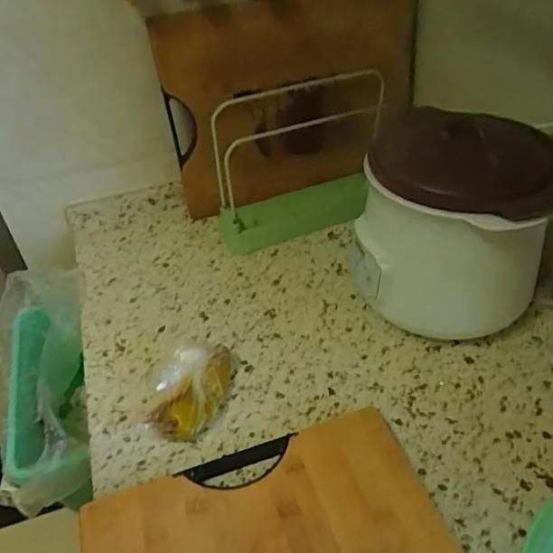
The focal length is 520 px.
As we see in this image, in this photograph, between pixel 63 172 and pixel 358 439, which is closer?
pixel 358 439

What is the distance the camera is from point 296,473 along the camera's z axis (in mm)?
471

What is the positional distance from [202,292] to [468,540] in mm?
425

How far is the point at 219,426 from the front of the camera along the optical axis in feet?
1.77

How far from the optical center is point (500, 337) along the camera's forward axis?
2.008ft

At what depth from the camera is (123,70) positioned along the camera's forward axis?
71.5 cm

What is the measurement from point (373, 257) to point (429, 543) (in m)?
0.28

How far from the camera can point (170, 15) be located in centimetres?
70.7

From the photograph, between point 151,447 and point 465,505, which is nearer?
point 465,505

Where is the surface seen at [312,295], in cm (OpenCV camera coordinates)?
(4.7, 2.5, 68.6)

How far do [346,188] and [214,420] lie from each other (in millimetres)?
425

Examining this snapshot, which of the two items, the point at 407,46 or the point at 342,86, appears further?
the point at 407,46

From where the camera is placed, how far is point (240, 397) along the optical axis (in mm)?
568

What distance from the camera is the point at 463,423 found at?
1.735 feet

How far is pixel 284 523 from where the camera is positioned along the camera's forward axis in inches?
17.37

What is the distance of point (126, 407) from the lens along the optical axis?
568 millimetres

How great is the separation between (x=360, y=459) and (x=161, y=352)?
27.5 centimetres

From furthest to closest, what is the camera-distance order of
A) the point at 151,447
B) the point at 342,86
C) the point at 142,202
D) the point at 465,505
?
the point at 142,202 > the point at 342,86 > the point at 151,447 > the point at 465,505

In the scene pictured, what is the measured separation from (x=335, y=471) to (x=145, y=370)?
0.848 ft

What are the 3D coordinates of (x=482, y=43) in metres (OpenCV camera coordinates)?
(0.378, -0.428, 0.950)

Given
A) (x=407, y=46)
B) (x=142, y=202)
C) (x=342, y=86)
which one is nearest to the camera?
(x=342, y=86)

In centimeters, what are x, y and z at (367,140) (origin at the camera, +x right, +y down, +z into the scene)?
(14.3, -21.4, 81.2)

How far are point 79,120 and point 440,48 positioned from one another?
66.7 centimetres
